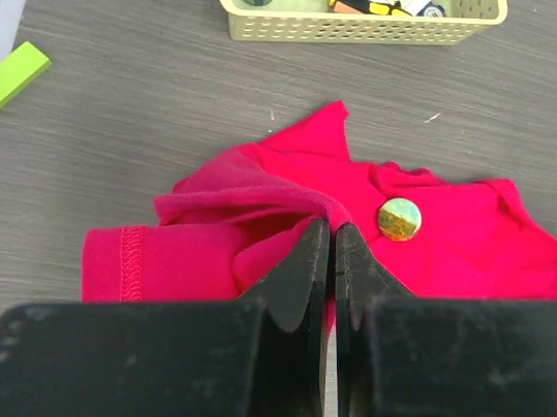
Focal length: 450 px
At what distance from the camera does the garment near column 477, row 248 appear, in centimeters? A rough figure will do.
50 centimeters
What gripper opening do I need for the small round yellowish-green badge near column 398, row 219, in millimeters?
43 millimeters
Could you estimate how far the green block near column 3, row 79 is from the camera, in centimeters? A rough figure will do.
39 centimeters
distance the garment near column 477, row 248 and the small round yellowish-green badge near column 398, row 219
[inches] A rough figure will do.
5 inches
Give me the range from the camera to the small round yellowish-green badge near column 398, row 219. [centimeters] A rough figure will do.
45 centimeters
